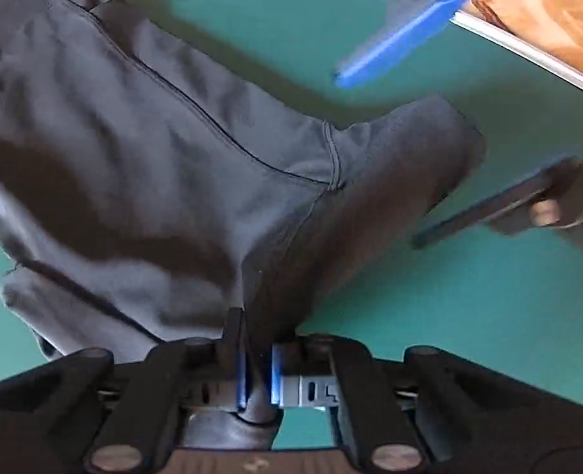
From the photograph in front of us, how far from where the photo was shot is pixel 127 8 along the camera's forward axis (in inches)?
11.43

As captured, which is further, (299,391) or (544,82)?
(544,82)

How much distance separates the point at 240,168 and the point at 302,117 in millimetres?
49

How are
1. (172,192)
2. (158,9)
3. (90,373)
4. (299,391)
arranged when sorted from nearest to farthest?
(90,373), (299,391), (172,192), (158,9)

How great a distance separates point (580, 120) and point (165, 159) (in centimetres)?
30.6

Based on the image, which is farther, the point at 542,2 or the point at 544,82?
the point at 542,2

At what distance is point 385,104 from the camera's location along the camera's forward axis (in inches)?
11.59

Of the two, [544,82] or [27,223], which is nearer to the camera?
[27,223]

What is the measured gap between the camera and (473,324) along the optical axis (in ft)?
0.76

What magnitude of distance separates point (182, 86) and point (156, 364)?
21.2 cm

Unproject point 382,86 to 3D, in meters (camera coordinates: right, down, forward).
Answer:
(0.061, -0.098, 0.301)

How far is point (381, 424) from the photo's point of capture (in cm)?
6.8

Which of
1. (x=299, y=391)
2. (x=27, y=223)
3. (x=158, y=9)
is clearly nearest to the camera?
(x=299, y=391)

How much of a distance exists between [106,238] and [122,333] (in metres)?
0.05

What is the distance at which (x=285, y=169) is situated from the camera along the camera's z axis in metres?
0.25

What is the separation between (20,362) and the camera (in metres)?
0.19

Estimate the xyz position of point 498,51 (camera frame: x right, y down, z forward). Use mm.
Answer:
(169, -145, 336)

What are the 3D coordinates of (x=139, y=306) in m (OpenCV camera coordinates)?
(-0.068, 0.032, 0.204)

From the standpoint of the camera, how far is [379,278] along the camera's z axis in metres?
0.24

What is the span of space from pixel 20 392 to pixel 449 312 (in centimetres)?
20.7

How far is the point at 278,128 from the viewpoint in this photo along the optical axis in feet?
0.85

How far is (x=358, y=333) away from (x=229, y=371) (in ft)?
0.44

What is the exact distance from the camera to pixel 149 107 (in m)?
0.26
